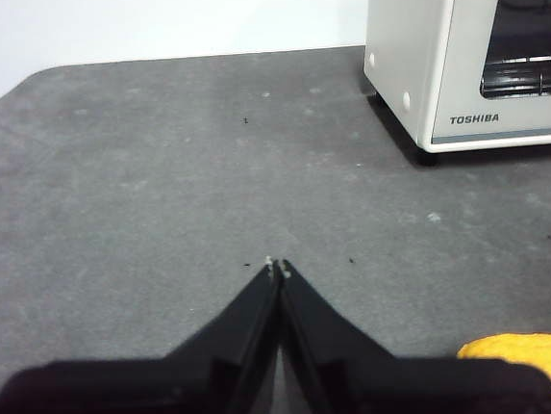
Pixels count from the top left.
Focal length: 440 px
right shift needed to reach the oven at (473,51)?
yep

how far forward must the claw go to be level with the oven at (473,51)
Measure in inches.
9.4 inches

